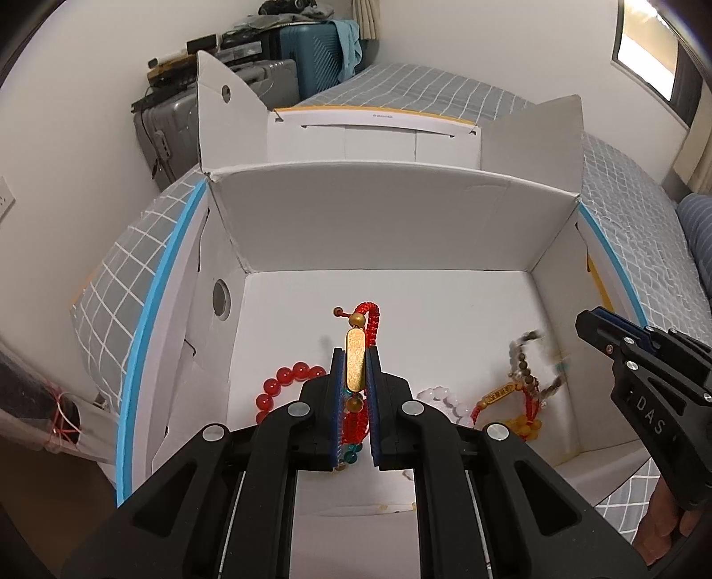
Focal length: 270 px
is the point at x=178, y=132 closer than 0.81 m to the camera yep
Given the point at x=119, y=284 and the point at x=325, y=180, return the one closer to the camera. point at x=325, y=180
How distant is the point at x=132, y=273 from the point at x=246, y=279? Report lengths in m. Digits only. 0.166
